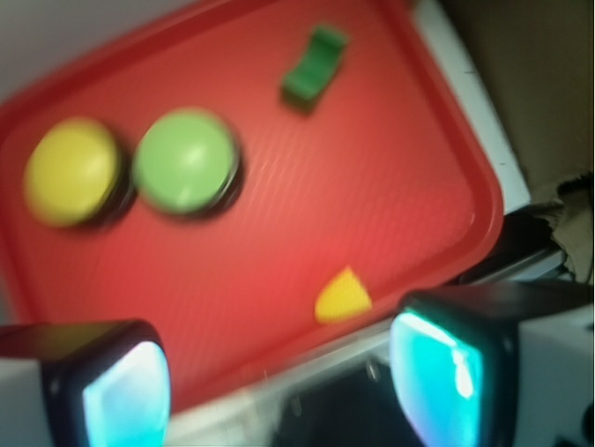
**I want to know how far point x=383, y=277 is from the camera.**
255 millimeters.

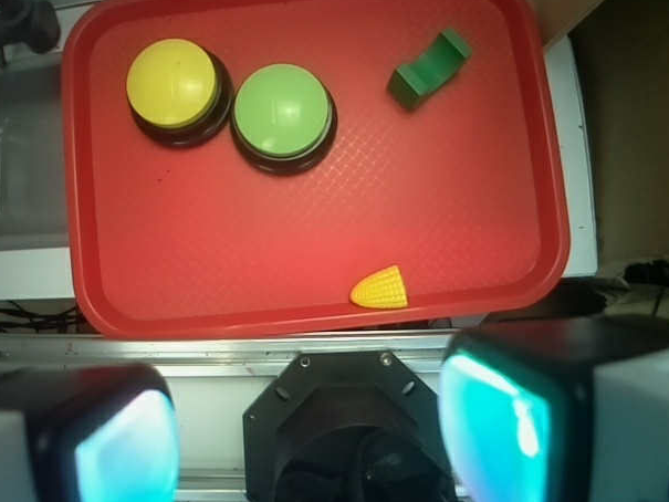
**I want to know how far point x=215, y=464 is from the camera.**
287 millimeters.

